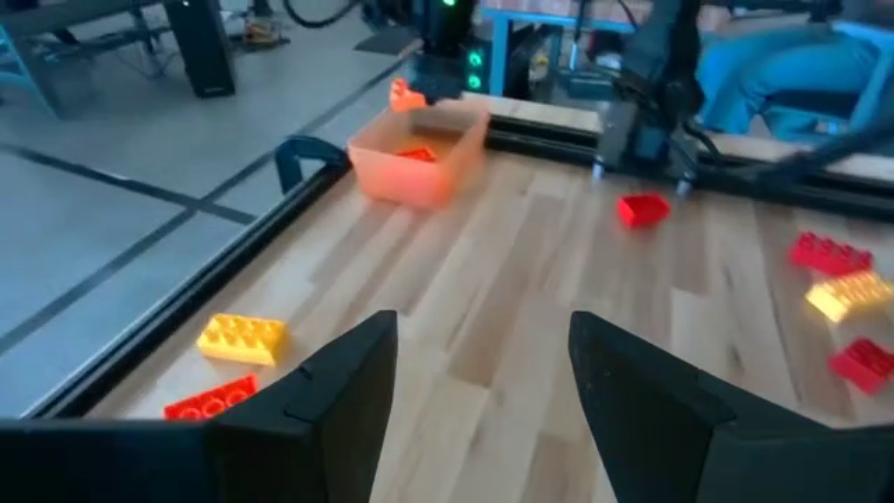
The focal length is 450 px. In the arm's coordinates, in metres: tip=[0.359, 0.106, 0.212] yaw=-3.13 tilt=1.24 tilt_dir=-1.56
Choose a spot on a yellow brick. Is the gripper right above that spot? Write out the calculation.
Yellow brick: at (240, 340)
Where the gripper would land: below the picture
Error right in the picture ≈ -0.183 m
Error up in the picture ≈ 0.170 m
Picture right, in the arm's axes = (cos(yaw), sin(yaw)) = (cos(-3.13), sin(-3.13)) = (-1.000, -0.012)
Picture up, in the arm's axes = (-sin(yaw), cos(yaw)) = (0.012, -1.000)
Move = error right · picture right + error up · picture up = -0.183 · (-1.000, -0.012) + 0.170 · (0.012, -1.000) = (0.185, -0.168) m
Target = tip + move = (0.359, 0.106) + (0.185, -0.168) = (0.544, -0.062) m
Length of the move = √(0.185² + (-0.168)²) = 0.250 m
Lined up (within 0.02 m)? 0.250 ≥ 0.02, so no
